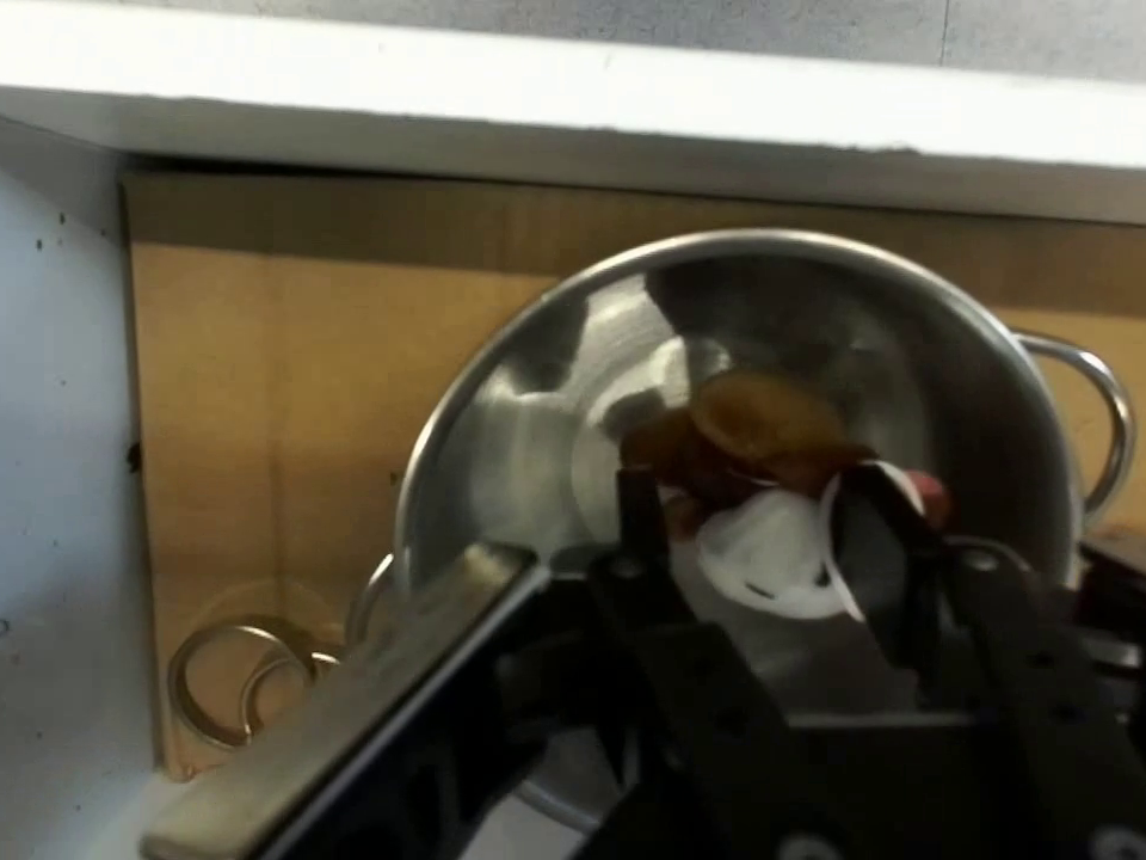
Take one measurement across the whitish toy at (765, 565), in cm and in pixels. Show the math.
True size ~ 2.3 cm
Endpoints: (748, 501), (778, 614)
Size in pixels = sqrt((778 - 748)**2 + (614 - 501)**2) = 117 px
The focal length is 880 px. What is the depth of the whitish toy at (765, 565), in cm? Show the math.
Depth = focal length * true size / size in pixels = 880 * 2.3 / 117 = 17.3 cm
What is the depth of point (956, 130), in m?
0.124
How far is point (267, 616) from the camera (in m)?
0.211
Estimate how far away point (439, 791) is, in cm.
10.0
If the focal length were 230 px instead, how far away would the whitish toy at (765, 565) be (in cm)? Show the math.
Depth = focal length * true size / size in pixels = 230 * 2.3 / 117 = 4.5 cm
